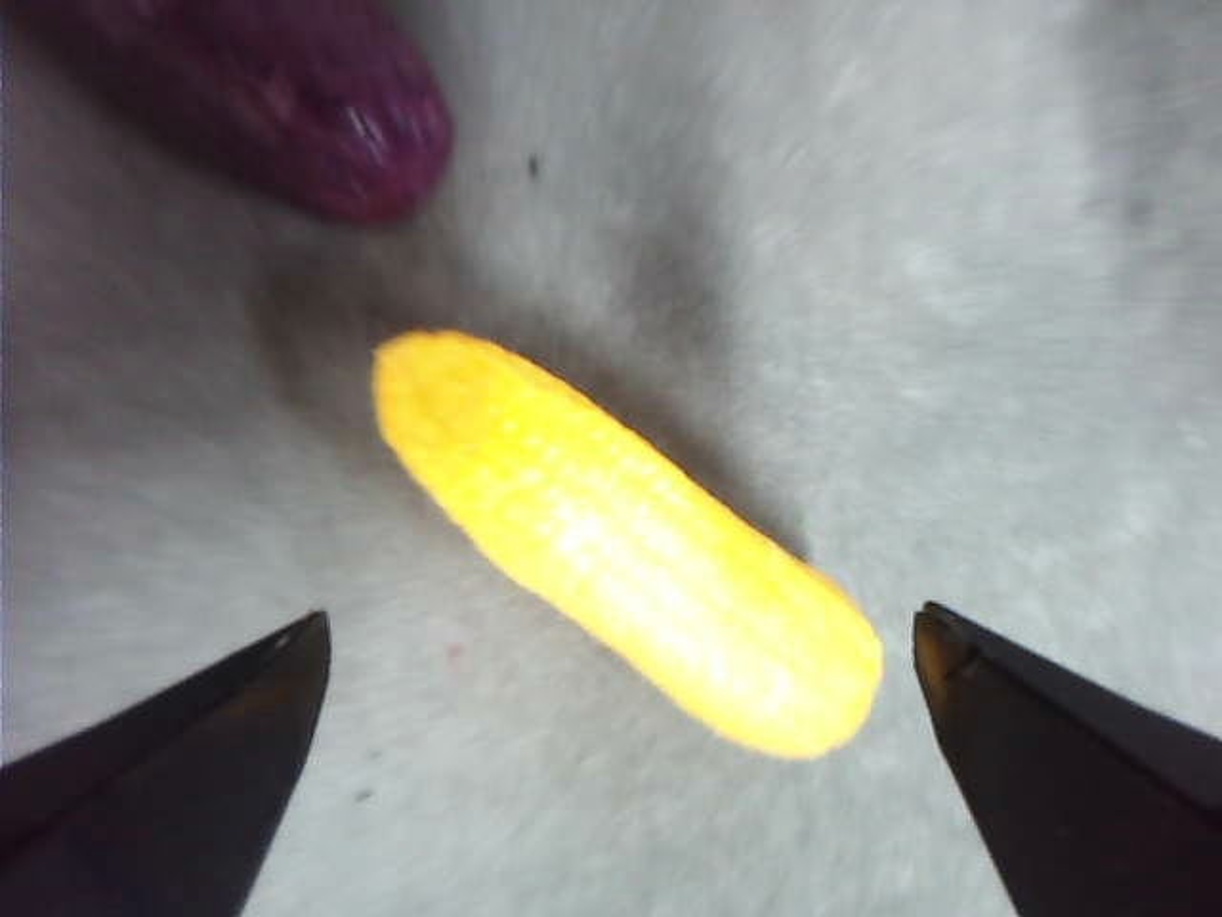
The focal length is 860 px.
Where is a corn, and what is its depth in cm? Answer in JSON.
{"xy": [621, 545], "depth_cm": 16.7}
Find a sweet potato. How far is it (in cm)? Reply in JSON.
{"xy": [289, 98], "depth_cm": 14.5}
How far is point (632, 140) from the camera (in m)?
0.214
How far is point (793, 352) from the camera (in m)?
0.235
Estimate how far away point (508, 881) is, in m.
0.202
